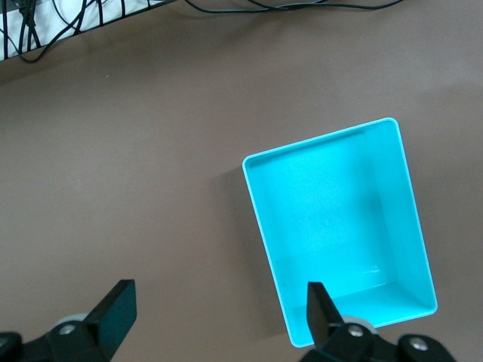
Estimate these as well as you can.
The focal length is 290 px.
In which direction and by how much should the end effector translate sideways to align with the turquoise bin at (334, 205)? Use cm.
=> Something like 18.5 centimetres right.
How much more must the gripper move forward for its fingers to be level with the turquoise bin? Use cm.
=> Approx. 37.8 centimetres.
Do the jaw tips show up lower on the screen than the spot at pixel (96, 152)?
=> Yes.
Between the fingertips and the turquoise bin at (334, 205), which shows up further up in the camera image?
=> In the camera image, the turquoise bin at (334, 205) appears further up.
